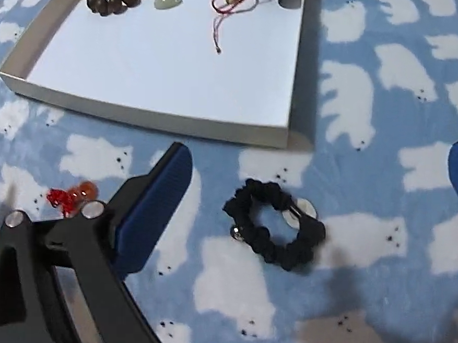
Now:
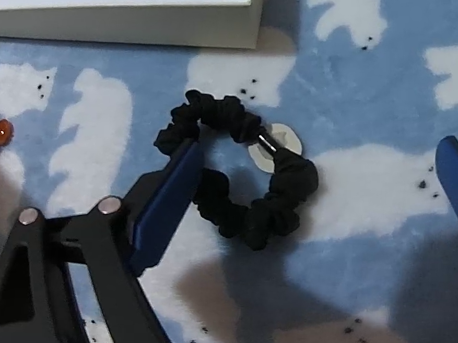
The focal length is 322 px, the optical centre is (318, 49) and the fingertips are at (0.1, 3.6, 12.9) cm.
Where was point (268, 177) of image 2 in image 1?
[296, 231]
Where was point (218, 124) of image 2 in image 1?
[263, 198]
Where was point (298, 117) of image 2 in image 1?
[314, 195]
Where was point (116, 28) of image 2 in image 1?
[186, 128]
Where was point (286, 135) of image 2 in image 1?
[306, 206]
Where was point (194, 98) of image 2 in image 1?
[250, 183]
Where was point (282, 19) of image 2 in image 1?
[303, 125]
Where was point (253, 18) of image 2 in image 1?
[287, 132]
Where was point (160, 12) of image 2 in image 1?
[224, 124]
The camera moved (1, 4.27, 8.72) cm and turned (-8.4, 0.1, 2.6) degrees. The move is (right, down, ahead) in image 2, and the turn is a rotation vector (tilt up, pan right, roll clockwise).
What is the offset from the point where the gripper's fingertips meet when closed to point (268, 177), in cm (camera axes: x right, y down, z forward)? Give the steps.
In image 1: (296, 231)
Lens distortion: noticeable, but triangulation still works here
Corrected for the turn = (296, 231) rotated by (8.4, -0.1, -2.6) degrees = (304, 174)
Disparity in x = 304 - 268 = 36 px
Pixels from centre = 304 - 318 = -14 px
Depth = (focal length · move right - pixels from centre · move ahead) / disparity = (322 · 1 - (-14) · 8.72) / 36 = (322 - (-122.08)) / 36 = 444.08 / 36 = 12.3 cm
Right of the camera ≈ -2.0 cm
Down from the camera ≈ 5.2 cm
Offset = (right, down, depth) - fingertips = (-2.0, 5.2, 12.3) - (0.1, 3.6, 12.9) = (-2.1, 1.6, -0.6) cm
If I closed now, would that point be between the fingertips? maybe
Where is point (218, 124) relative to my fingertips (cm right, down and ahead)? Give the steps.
In image 1: (263, 198)
Lens distortion: noticeable, but triangulation still works here
Corrected for the turn = (263, 198) rotated by (8.4, -0.1, -2.6) degrees = (271, 146)
Disparity in x = 271 - 218 = 53 px
Pixels from centre = 271 - 318 = -47 px
Depth = (focal length · move right - pixels from centre · move ahead) / disparity = (322 · 1 - (-47) · 8.72) / 53 = (322 - (-409.84)) / 53 = 731.84 / 53 = 13.8 cm
Right of the camera ≈ -4.5 cm
Down from the camera ≈ 3.4 cm
Offset = (right, down, depth) - fingertips = (-4.5, 3.4, 13.8) - (0.1, 3.6, 12.9) = (-4.6, -0.2, 0.9) cm
If I closed now, would that point be between the fingertips? maybe
